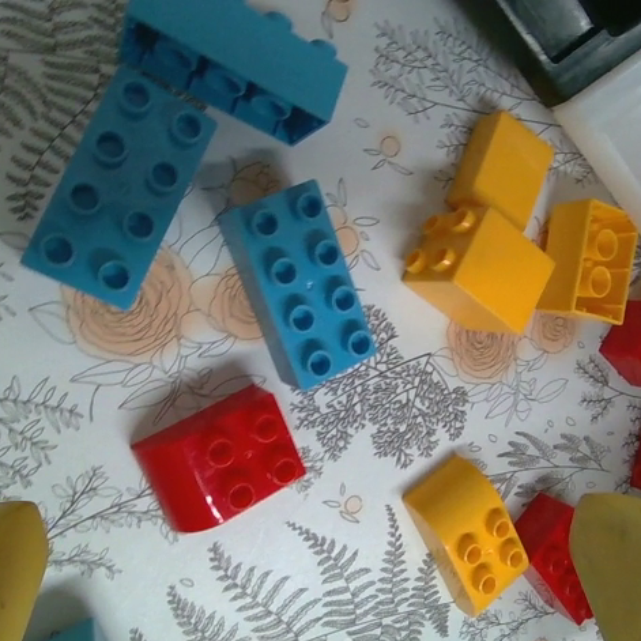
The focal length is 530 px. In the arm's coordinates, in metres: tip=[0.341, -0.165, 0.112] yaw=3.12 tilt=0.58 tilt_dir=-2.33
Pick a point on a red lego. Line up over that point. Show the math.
Red lego: at (225, 459)
Going straight down, the gripper lands at: (204, 432)
Error right in the image ≈ 0.006 m
Error up in the image ≈ -0.008 m
Image right, in the arm's axes = (cos(yaw), sin(yaw)) = (cos(3.12), sin(3.12)) = (-1.000, 0.022)
Image up, in the arm's axes = (-sin(yaw), cos(yaw)) = (-0.022, -1.000)
Move = error right × image right + error up × image up = 0.006 × (-1.000, 0.022) + (-0.008) × (-0.022, -1.000) = (-0.006, 0.008) m
New position = tip + move = (0.341, -0.165) + (-0.006, 0.008) = (0.335, -0.157) m
Distance to move = √((-0.006)² + 0.008²) = 0.010 m
Lined up to begin with (within 0.02 m)? 0.010 < 0.02, so yes
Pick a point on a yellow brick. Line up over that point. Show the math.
Yellow brick: at (463, 523)
Going straight down, the gripper lands at: (204, 432)
Error right in the image ≈ 0.102 m
Error up in the image ≈ -0.047 m
Image right, in the arm's axes = (cos(yaw), sin(yaw)) = (cos(3.12), sin(3.12)) = (-1.000, 0.022)
Image up, in the arm's axes = (-sin(yaw), cos(yaw)) = (-0.022, -1.000)
Move = error right × image right + error up × image up = 0.102 × (-1.000, 0.022) + (-0.047) × (-0.022, -1.000) = (-0.101, 0.049) m
New position = tip + move = (0.341, -0.165) + (-0.101, 0.049) = (0.240, -0.116) m
Distance to move = √((-0.101)² + 0.049²) = 0.112 m
Lined up to begin with (within 0.02 m)? 0.112 ≥ 0.02, so no
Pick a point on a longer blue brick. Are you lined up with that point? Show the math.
Longer blue brick: at (131, 170)
Going straight down, the gripper lands at: (204, 432)
Error right in the image ≈ -0.020 m
Error up in the image ≈ 0.078 m
Image right, in the arm's axes = (cos(yaw), sin(yaw)) = (cos(3.12), sin(3.12)) = (-1.000, 0.022)
Image up, in the arm's axes = (-sin(yaw), cos(yaw)) = (-0.022, -1.000)
Move = error right × image right + error up × image up = -0.020 × (-1.000, 0.022) + 0.078 × (-0.022, -1.000) = (0.018, -0.078) m
New position = tip + move = (0.341, -0.165) + (0.018, -0.078) = (0.359, -0.243) m
Distance to move = √(0.018² + (-0.078)²) = 0.080 m
Lined up (within 0.02 m)? 0.080 ≥ 0.02, so no
